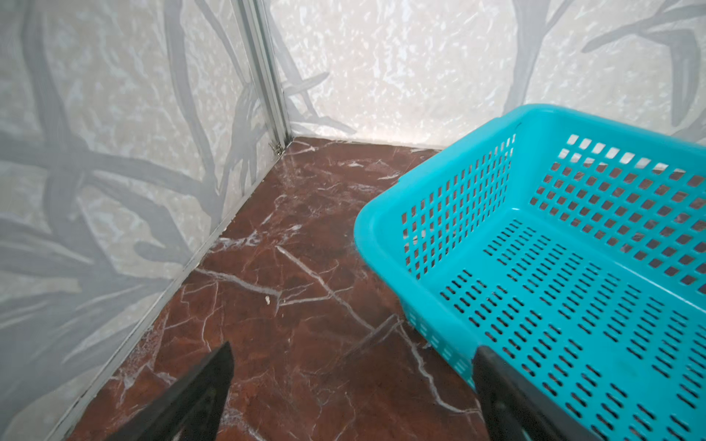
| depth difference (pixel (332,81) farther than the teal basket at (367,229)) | 26.0 cm |
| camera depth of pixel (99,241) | 24.1 cm |
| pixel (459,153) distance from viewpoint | 20.5 cm |
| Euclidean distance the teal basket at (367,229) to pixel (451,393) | 13.6 cm |
